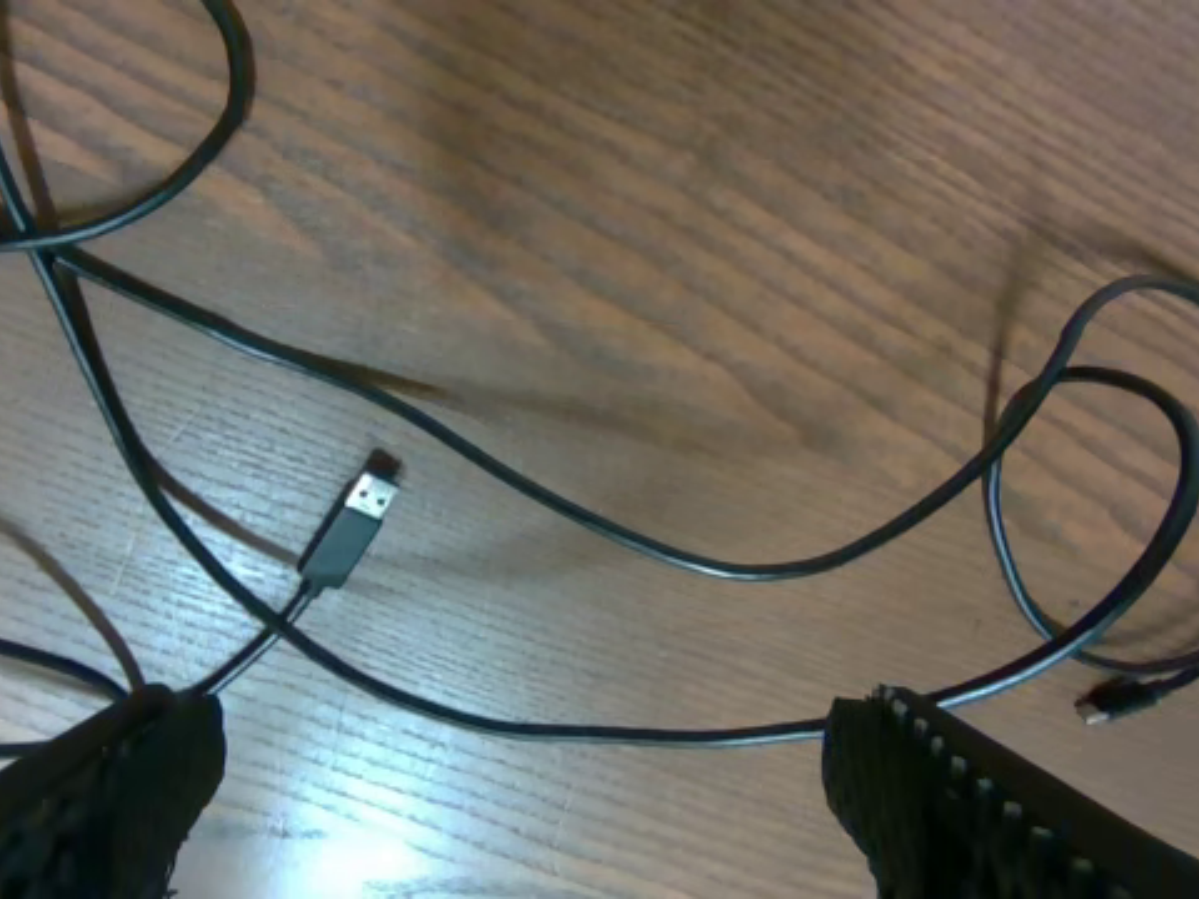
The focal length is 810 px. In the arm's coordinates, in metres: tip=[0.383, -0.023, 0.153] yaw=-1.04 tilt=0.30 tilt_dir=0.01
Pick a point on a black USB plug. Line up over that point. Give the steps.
Black USB plug: pixel (353, 523)
Spot straight below the gripper: (445, 458)
Error right in the image ~ -0.028 m
Error up in the image ~ -0.017 m
Image right, in the arm's axes = (cos(yaw), sin(yaw)) = (cos(-1.04), sin(-1.04)) = (0.506, -0.862)
Image up, in the arm's axes = (-sin(yaw), cos(yaw)) = (0.862, 0.506)
Move = error right * image right + error up * image up = -0.028 * (0.506, -0.862) + (-0.017) * (0.862, 0.506) = (-0.029, 0.016) m
Goal = tip + move = (0.383, -0.023) + (-0.029, 0.016) = (0.354, -0.007) m
Length of the move = sqrt((-0.029)**2 + 0.016**2) = 0.033 m
Lined up before moving (within 0.02 m)? 0.033 >= 0.02, so no
